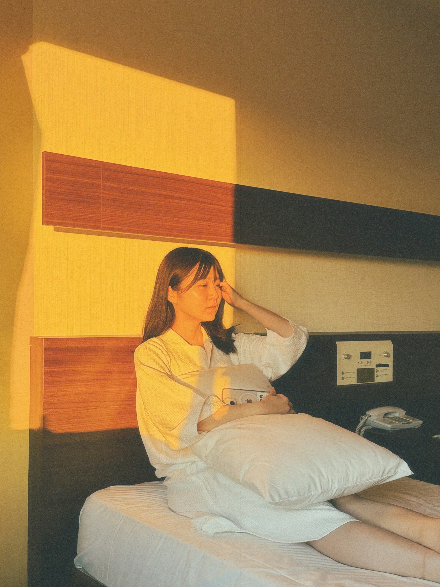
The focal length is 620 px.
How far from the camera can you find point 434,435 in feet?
8.19

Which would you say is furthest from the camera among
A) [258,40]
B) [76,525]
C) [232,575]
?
[258,40]

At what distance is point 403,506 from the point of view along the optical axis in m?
1.71

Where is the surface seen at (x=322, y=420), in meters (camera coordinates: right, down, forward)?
(0.28, 0.35, 1.68)

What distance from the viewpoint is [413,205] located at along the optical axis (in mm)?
3058

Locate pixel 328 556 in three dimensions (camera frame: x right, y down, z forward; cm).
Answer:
(25, 61, 142)

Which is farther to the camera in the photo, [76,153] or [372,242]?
[372,242]

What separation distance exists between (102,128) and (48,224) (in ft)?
1.26

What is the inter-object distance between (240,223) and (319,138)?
64 centimetres

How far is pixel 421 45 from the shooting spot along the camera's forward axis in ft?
10.3

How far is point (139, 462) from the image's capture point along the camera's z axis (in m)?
2.02

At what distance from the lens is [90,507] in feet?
5.85

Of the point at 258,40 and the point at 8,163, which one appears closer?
the point at 8,163

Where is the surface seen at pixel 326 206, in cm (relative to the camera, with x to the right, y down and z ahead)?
(44, -36, 260)

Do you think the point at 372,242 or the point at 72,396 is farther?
the point at 372,242

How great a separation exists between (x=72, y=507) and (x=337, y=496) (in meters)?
0.85

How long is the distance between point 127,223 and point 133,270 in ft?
0.55

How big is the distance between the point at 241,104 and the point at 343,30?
727mm

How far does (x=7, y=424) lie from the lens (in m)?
1.90

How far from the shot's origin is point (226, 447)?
5.09ft

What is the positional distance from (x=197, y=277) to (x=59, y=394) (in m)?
0.59

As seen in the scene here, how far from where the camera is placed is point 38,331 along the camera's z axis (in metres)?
1.93

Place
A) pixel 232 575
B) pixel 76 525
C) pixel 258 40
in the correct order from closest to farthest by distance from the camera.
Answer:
pixel 232 575 < pixel 76 525 < pixel 258 40
